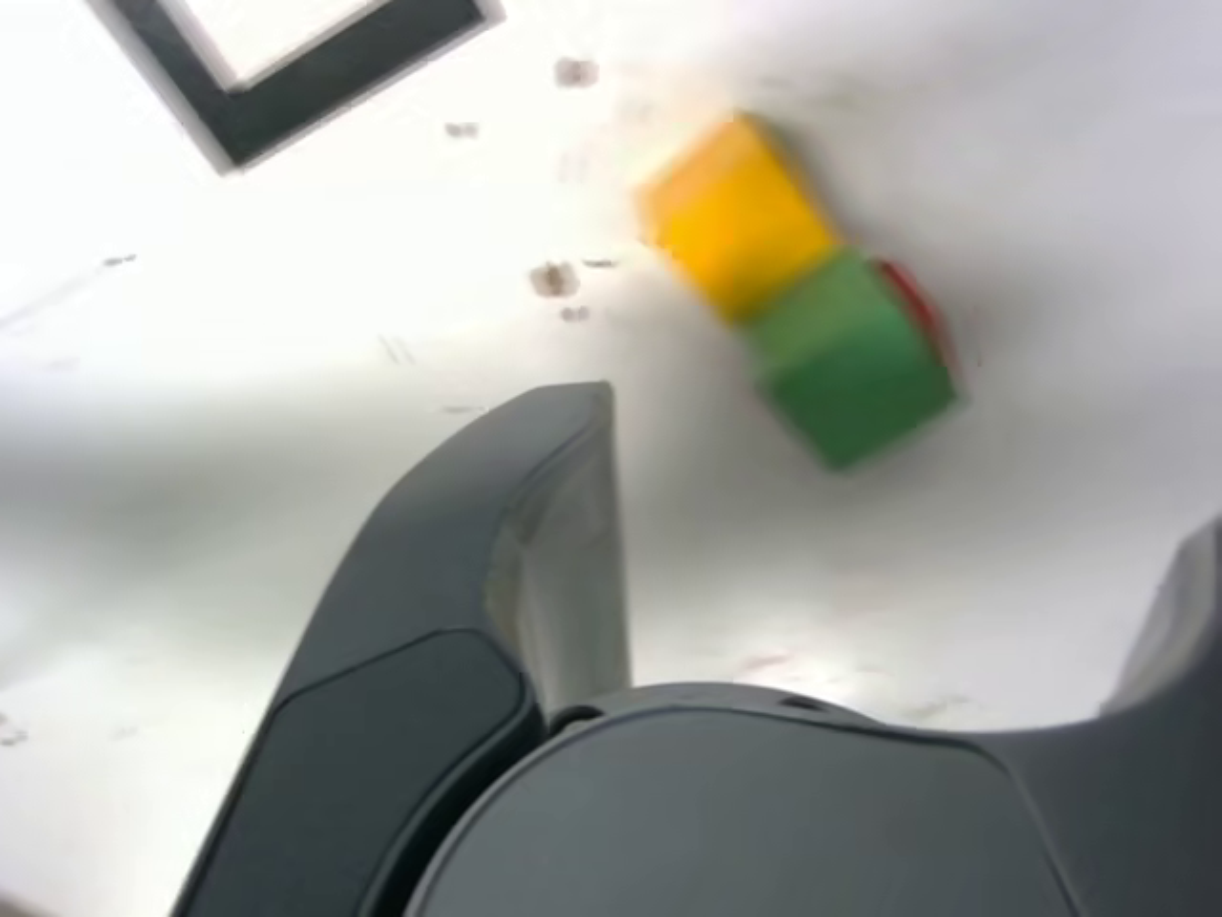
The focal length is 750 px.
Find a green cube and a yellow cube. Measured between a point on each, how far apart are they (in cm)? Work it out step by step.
Green cube: at (854, 373), depth ~ 19.3 cm
Yellow cube: at (728, 211), depth ~ 20.5 cm
Gap across the image ~ 5.5 cm
Depth gap = 20.5 - 19.3 = 1.2 cm
Total distance = sqrt(gap across the image**2 + depth gap**2) = sqrt(5.5**2 + 1.2**2) = 5.6 cm
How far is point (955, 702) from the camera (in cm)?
40.1
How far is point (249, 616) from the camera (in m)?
0.35
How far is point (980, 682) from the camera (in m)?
0.39
